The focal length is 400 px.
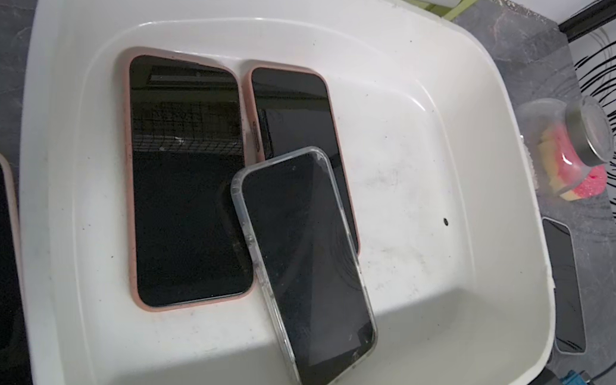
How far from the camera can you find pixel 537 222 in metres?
0.334

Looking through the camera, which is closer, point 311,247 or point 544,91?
point 311,247

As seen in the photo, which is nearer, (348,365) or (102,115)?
(102,115)

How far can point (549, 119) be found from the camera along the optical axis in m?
0.400

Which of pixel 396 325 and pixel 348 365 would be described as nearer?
pixel 348 365

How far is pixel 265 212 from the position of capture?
269mm

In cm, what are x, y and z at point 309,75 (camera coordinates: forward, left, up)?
(32.6, -0.3, 8.9)

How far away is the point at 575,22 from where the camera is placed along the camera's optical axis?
67.1cm

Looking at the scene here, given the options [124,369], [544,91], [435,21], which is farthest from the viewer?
[544,91]

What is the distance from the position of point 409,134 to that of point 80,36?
276 millimetres

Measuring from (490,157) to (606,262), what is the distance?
34.1 cm

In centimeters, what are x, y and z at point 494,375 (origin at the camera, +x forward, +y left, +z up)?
(28.4, -13.8, -12.6)

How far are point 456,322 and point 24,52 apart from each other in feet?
1.223

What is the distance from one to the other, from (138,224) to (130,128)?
5.5 cm

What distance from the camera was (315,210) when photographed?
11.53 inches

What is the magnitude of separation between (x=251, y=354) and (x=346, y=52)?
231mm

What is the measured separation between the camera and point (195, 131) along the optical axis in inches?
10.59

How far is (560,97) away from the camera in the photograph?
587 mm

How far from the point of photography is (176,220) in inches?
9.93

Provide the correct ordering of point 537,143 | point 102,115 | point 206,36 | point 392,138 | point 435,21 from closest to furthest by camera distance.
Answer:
point 102,115 < point 206,36 < point 435,21 < point 392,138 < point 537,143

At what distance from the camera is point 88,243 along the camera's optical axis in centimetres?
23.2

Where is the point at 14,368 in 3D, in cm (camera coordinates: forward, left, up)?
(19.9, 13.6, -7.7)

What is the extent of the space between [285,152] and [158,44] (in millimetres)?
107
